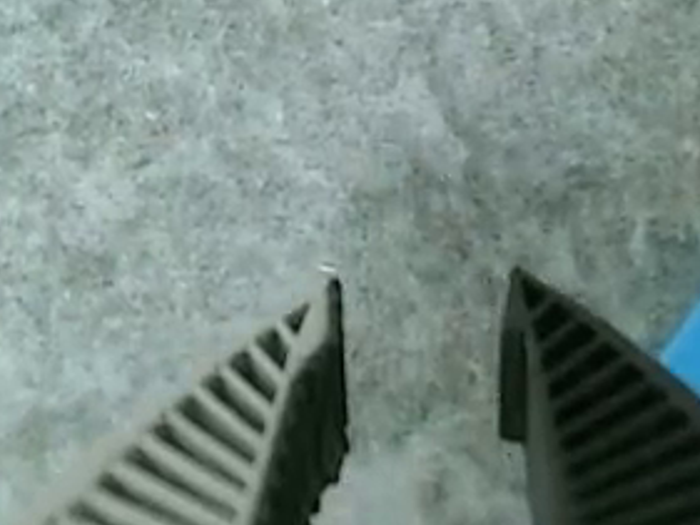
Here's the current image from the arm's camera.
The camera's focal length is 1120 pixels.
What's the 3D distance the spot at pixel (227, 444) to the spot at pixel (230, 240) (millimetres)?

Approx. 83mm

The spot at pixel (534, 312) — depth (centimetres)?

Approx. 12.4cm

